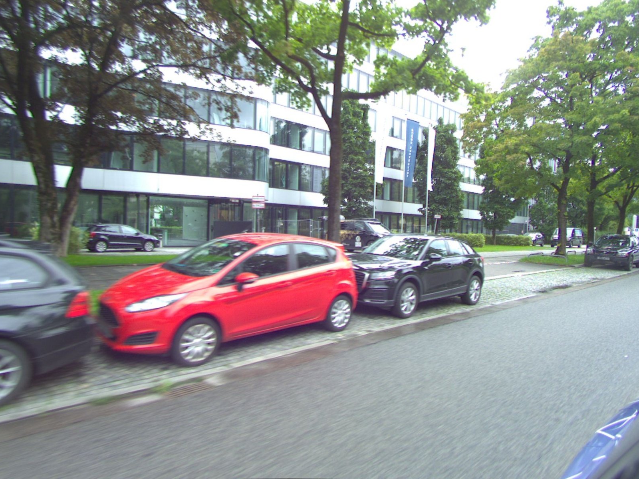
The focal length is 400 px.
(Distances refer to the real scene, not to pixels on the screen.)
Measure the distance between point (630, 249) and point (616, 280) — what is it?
7.33 meters

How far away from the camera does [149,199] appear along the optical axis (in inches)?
954

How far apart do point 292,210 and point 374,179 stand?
7297mm

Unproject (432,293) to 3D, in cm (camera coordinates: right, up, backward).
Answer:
(220, -103, -799)

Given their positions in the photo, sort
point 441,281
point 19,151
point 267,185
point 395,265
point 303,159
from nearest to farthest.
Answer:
point 395,265 → point 441,281 → point 19,151 → point 267,185 → point 303,159

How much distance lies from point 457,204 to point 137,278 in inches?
1512

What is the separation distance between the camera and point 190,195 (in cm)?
2600

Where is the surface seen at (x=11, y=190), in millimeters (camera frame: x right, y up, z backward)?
(-15736, 2428, -19159)

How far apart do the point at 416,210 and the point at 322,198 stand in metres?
17.8

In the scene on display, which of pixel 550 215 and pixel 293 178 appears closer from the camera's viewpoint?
pixel 293 178

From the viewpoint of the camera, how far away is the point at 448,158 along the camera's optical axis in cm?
3875

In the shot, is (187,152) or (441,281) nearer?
(441,281)

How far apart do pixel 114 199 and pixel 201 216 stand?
36.5ft

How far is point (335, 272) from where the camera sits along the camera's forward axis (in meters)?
6.15

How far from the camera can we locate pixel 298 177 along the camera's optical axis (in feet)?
108

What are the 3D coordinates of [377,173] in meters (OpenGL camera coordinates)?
(4.06, 4.54, -28.35)

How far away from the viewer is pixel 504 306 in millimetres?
8773

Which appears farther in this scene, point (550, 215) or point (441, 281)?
point (550, 215)

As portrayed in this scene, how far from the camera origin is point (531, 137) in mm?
20750

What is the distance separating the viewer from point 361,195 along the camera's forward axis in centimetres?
3093

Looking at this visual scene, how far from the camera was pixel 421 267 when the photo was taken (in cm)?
774

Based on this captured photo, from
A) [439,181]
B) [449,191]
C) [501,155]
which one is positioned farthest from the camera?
[439,181]

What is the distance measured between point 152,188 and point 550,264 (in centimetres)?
2169
